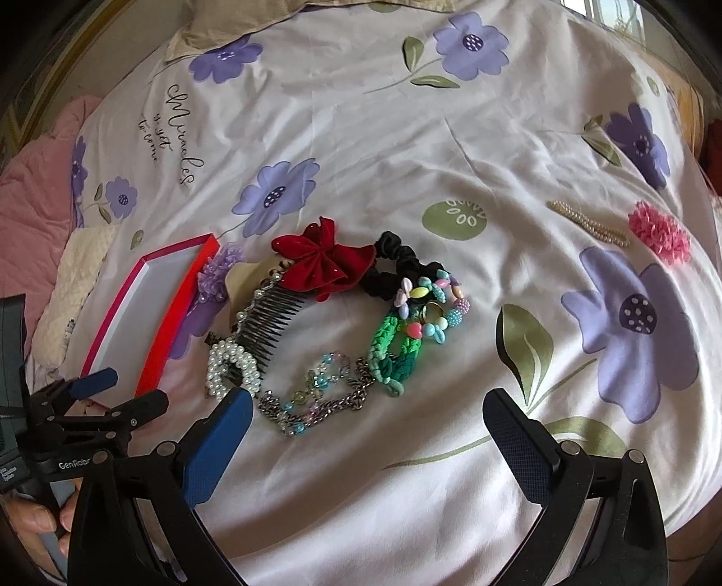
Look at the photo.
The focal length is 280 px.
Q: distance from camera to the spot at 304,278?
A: About 10.0 inches.
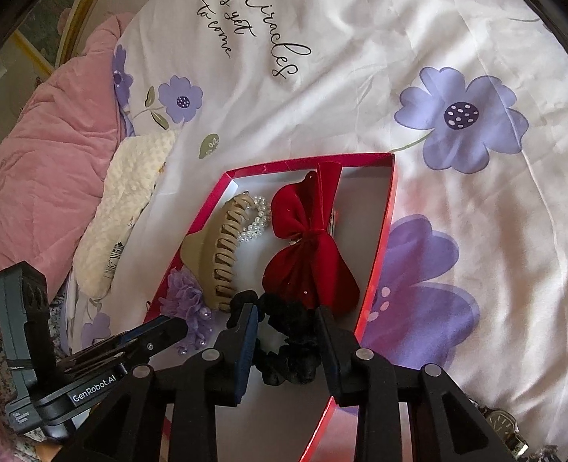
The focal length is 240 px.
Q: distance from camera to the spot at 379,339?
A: About 5.1 inches.
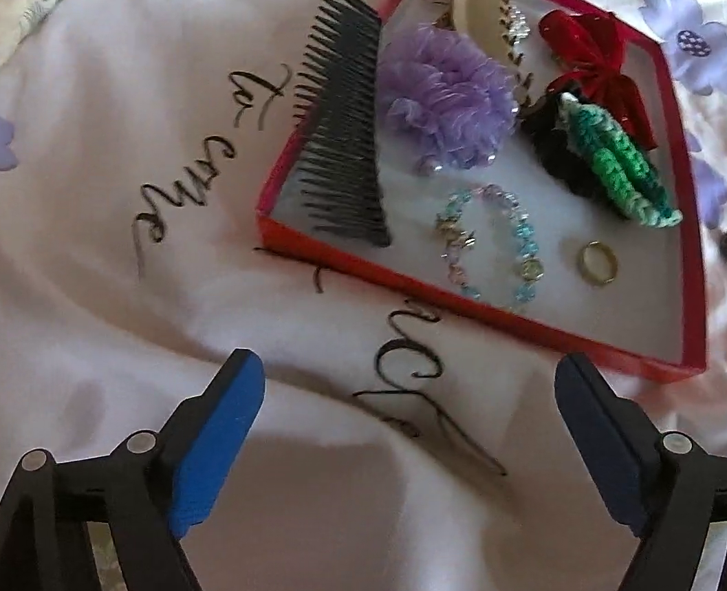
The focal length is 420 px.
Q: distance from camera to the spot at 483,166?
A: About 8.0 inches.
